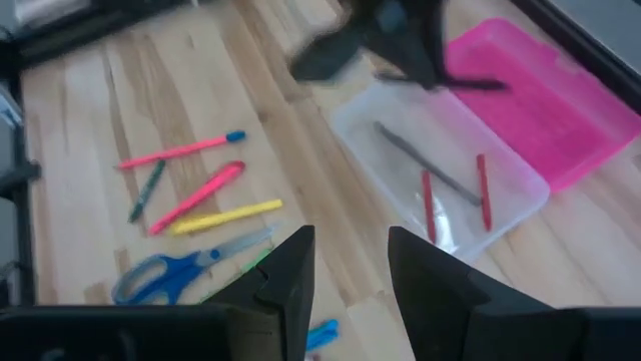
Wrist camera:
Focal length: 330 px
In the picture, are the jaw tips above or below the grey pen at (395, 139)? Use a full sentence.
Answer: In the picture, the jaw tips are below the grey pen at (395, 139).
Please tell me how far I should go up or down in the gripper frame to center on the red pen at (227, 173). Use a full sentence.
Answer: The gripper's vertical error to the red pen at (227, 173), expressed in its own frame, is 7 centimeters down.
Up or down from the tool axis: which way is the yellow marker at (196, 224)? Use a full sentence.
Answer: To aim directly at the yellow marker at (196, 224), the end effector must shift, in its own frame, down.
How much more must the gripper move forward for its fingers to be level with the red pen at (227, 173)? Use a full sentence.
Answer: The red pen at (227, 173) lies ahead of the gripper tips, along the gripper axis, by 28 centimeters.
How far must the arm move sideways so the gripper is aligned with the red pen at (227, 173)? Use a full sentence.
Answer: The TCP must translate sideways to align with the red pen at (227, 173), by 13 centimeters left.
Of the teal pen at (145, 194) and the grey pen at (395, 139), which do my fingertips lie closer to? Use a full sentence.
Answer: In the comparison of the teal pen at (145, 194) and the grey pen at (395, 139), the gripper's nearest is the grey pen.
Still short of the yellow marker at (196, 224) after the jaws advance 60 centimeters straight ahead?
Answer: Nope.
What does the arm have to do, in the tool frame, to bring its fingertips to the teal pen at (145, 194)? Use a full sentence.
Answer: Using the gripper's own axes, the move from the fingertips to the teal pen at (145, 194) is 23 centimeters left, 10 centimeters down and 28 centimeters forward.
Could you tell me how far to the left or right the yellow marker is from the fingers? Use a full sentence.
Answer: In the left-right direction, the yellow marker is displaced from the claw by 16 centimeters left.
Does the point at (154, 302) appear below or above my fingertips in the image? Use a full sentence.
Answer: In the image, the point at (154, 302) is below the fingertips.
